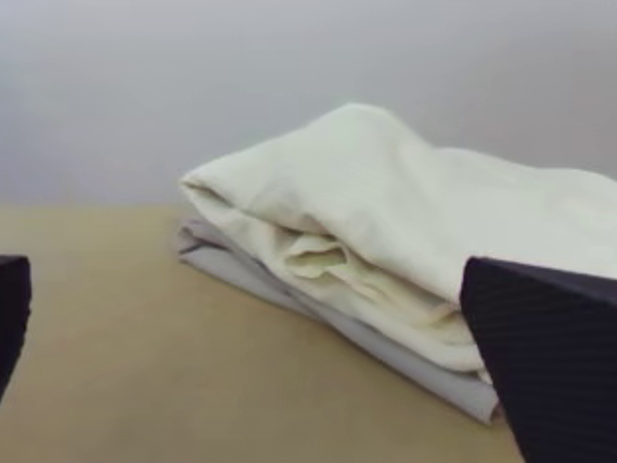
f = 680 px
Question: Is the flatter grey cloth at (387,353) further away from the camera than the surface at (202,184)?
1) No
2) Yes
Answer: 1

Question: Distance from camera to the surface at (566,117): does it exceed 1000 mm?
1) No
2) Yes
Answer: 1

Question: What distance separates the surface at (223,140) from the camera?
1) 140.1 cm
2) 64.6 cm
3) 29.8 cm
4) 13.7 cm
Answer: 2

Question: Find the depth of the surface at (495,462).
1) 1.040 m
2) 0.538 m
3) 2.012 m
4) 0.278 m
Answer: 4

